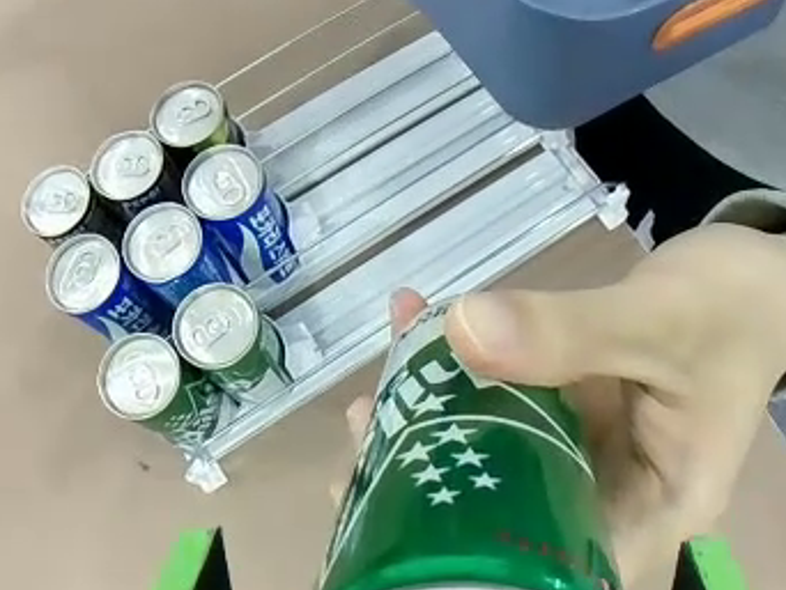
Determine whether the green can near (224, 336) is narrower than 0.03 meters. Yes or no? no
